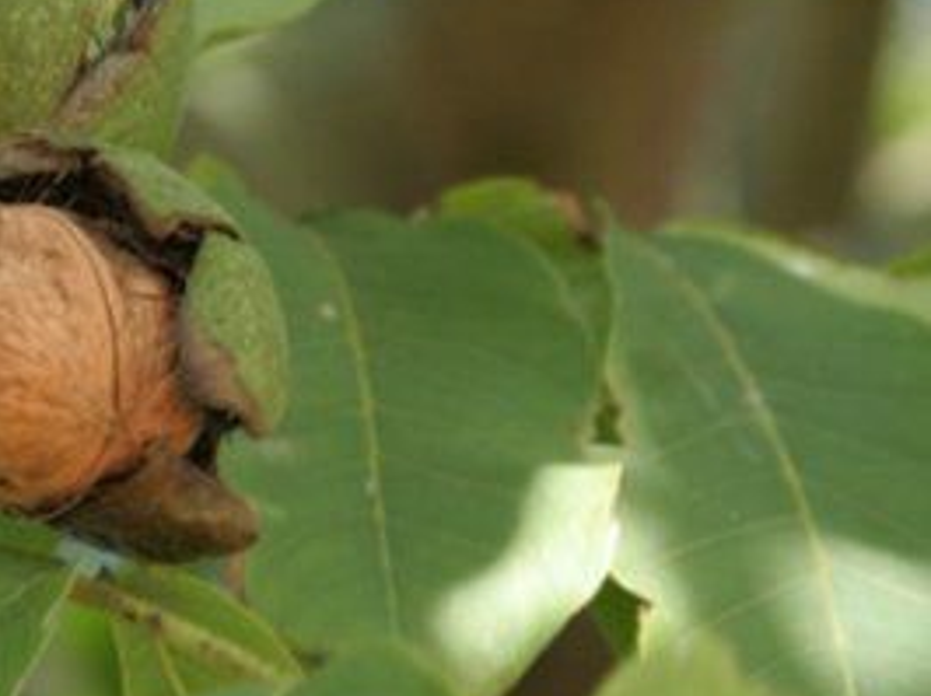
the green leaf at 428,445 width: 5.4 cm
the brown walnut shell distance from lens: 46.8 cm
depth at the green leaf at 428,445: 53.5 cm
